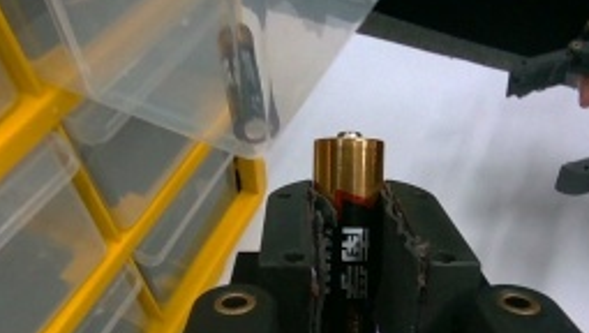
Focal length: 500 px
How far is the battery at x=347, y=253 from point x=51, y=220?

16.5 cm

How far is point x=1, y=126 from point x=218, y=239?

20.9 cm

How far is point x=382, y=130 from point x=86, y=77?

33.9 cm

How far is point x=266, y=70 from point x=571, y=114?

44.2 cm

